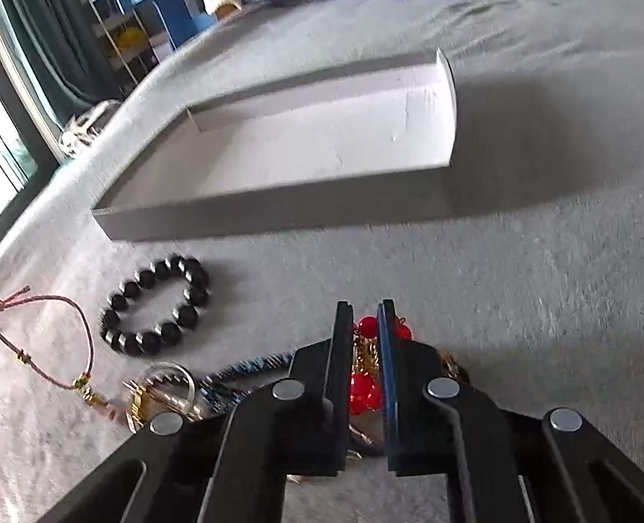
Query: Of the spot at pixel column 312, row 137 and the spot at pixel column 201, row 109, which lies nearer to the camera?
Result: the spot at pixel column 312, row 137
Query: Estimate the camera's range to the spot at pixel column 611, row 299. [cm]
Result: 14.6 cm
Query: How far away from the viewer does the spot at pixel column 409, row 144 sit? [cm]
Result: 27.5 cm
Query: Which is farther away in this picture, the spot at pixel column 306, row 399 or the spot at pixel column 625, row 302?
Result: the spot at pixel column 625, row 302
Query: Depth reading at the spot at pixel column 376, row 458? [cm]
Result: 14.2 cm
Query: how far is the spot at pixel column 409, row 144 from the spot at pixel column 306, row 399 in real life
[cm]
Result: 23.7 cm
